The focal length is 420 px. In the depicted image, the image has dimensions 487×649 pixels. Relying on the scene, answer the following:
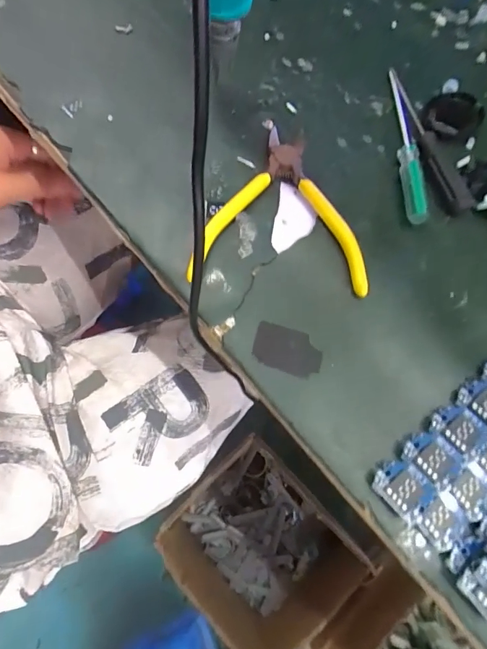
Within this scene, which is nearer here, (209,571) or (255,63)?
(255,63)

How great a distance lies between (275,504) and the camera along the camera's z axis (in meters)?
0.842

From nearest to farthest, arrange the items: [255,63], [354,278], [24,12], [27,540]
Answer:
[354,278], [255,63], [27,540], [24,12]

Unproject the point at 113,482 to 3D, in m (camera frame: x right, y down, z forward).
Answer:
(-0.123, 0.149, 0.399)

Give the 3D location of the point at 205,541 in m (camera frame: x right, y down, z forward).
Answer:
(-0.074, 0.426, 0.827)

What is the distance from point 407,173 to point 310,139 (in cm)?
6.6

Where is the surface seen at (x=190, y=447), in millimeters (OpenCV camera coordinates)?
(-55, 127, 435)

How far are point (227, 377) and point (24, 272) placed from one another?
0.244 m

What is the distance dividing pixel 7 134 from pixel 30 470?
0.969ft

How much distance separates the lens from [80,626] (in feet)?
2.609

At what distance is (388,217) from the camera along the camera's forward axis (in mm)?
270

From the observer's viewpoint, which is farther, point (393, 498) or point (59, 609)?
point (59, 609)

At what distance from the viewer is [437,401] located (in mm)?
233

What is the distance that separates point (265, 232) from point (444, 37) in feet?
0.688

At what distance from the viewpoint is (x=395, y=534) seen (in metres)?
0.214

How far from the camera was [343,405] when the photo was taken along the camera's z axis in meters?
0.237

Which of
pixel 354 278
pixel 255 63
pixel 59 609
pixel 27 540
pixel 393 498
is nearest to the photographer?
pixel 393 498

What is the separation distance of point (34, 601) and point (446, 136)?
1003mm

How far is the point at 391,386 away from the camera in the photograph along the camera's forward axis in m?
0.239

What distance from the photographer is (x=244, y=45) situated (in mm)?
319

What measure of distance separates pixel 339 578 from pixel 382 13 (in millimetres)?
862

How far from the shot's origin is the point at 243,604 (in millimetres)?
790

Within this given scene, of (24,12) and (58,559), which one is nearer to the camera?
(58,559)
